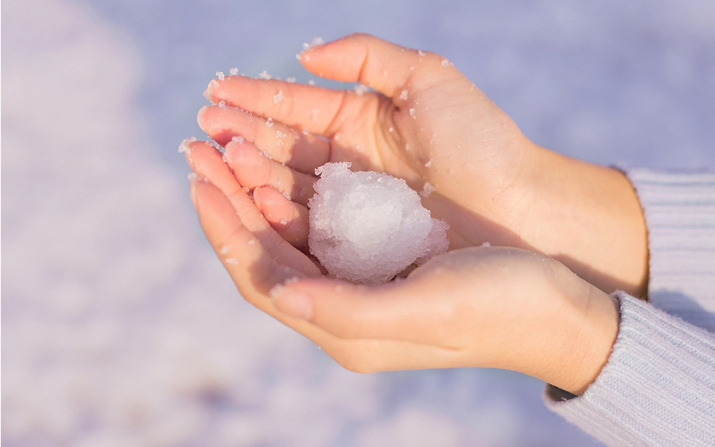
The estimated width of the packed snow ball is 54 millimeters.
The photo places the packed snow ball at a depth of 250 millimeters.
